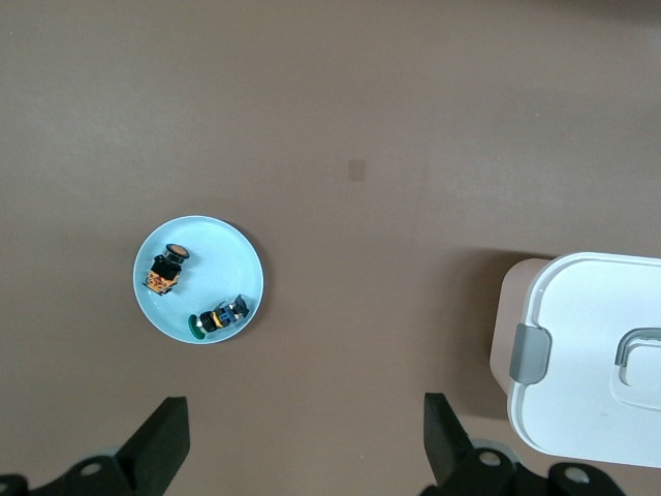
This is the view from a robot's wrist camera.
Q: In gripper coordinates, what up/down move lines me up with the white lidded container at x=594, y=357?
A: down: 3.0 in
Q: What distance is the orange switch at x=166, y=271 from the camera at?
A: 21.8 in
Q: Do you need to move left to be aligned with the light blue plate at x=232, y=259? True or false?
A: true
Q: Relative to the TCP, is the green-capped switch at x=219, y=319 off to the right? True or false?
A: false
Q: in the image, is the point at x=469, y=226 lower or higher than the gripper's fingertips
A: higher
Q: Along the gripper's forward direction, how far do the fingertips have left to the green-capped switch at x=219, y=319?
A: 15.1 in
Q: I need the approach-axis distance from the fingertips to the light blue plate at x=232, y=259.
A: 16.4 in
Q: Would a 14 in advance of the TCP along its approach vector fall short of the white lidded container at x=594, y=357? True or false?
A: false
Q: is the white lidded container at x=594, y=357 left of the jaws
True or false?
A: false
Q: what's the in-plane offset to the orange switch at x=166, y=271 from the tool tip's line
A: left: 8.7 in; up: 0.1 in
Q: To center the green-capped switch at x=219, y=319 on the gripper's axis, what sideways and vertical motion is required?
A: left: 5.8 in; down: 2.5 in
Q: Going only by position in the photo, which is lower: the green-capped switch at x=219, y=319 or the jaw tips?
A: the jaw tips
